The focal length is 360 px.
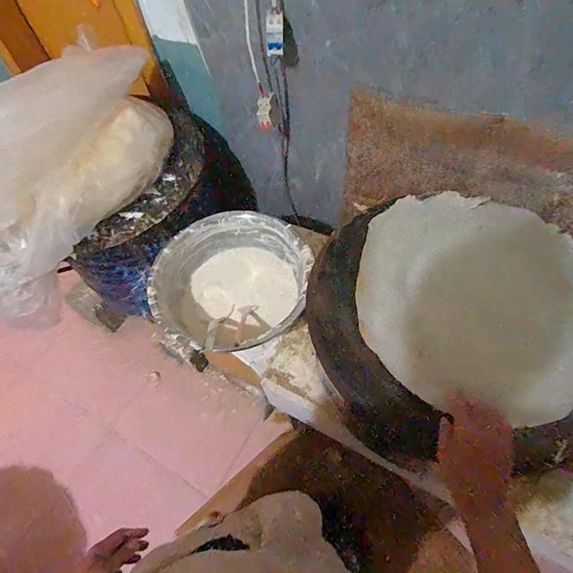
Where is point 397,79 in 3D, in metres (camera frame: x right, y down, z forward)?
(0.255, -0.477, 0.824)

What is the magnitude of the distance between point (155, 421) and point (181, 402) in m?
0.115

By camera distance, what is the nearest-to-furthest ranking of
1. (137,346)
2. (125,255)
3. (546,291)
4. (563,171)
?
(546,291), (563,171), (125,255), (137,346)

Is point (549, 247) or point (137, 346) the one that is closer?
point (549, 247)

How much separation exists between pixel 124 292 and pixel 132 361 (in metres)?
0.439

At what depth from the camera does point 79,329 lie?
59.44 inches

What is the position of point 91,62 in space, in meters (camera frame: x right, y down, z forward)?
(-0.495, -0.568, 0.908)

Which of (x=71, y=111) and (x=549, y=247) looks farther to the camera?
(x=71, y=111)

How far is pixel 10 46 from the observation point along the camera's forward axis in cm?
132.3

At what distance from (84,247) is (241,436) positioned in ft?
2.638

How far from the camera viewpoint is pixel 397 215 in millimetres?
742

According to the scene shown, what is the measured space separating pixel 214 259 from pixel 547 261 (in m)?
0.778

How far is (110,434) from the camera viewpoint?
4.386 ft

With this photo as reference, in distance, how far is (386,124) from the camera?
0.905 metres

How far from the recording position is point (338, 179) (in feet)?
3.447

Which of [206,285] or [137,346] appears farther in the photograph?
[137,346]

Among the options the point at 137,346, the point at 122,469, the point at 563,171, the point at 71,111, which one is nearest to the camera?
the point at 563,171

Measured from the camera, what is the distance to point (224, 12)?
0.898 meters

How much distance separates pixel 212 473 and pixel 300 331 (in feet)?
2.212

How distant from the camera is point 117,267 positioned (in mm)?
1046

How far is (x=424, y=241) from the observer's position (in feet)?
2.427

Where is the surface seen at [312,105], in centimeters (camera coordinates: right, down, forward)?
(7.0, -48.2, 95.3)

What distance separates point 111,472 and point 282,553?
1.023 meters
